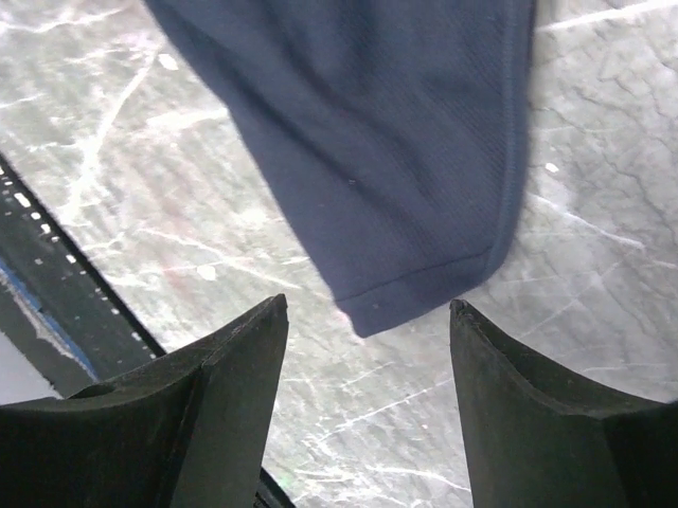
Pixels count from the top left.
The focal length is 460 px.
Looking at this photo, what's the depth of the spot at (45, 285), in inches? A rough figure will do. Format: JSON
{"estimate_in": 12}
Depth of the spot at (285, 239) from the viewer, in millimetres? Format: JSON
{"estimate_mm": 229}
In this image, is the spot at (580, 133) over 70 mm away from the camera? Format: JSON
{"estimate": true}
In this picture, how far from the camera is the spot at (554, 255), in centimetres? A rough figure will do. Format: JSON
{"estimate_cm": 18}
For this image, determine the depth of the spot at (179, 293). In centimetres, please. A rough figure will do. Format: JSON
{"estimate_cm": 27}
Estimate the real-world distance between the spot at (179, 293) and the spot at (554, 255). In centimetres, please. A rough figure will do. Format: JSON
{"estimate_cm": 20}
